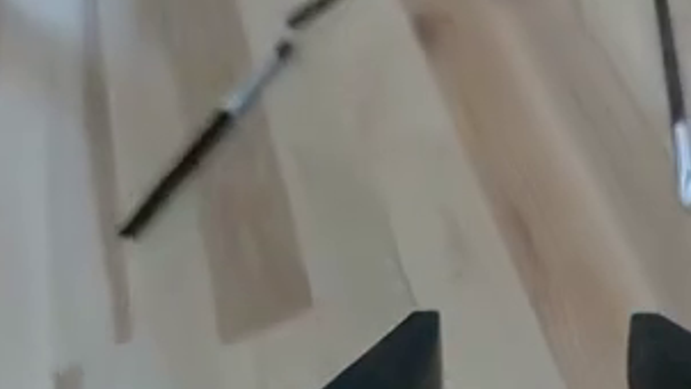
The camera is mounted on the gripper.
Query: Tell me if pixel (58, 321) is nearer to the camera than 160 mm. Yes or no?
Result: No.
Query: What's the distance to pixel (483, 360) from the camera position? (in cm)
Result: 28.1 cm.
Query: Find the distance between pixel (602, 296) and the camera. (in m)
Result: 0.272 m.
